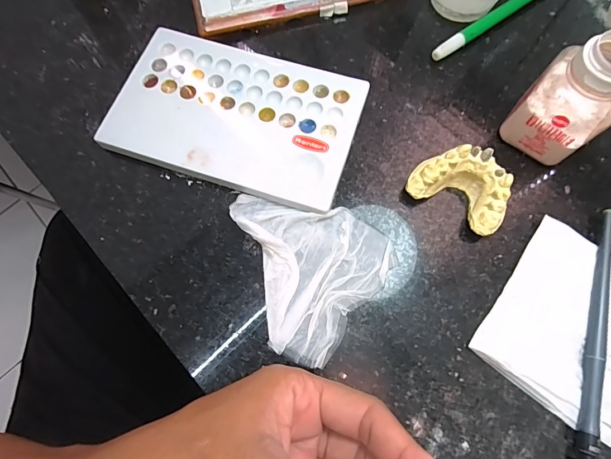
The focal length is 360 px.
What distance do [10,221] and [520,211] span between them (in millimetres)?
1322

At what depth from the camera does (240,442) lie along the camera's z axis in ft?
0.41

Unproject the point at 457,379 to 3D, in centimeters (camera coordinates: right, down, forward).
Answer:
(8.0, 7.9, 18.9)

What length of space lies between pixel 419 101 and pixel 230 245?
0.513ft

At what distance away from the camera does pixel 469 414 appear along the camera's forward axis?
18.4 centimetres

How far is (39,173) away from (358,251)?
20.9 cm

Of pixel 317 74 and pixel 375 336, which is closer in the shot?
pixel 375 336

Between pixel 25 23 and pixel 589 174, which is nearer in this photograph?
pixel 589 174

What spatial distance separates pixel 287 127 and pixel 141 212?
0.10m

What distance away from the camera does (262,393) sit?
0.15 metres

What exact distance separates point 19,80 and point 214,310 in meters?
0.22

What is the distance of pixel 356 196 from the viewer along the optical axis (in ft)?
0.72

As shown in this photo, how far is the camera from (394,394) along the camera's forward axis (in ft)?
0.61

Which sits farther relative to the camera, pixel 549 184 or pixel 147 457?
pixel 549 184

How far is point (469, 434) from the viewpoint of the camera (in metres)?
0.18

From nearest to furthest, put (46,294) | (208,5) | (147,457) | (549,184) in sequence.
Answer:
(147,457) → (549,184) → (208,5) → (46,294)

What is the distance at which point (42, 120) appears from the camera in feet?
0.79

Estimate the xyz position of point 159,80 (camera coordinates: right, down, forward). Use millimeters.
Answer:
(-96, -98, 233)

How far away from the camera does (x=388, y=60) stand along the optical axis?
248mm

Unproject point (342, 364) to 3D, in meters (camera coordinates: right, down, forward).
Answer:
(0.020, 0.073, 0.192)

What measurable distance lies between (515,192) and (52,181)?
292mm

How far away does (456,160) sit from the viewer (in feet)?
0.66

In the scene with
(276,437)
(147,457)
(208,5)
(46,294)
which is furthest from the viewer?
(46,294)
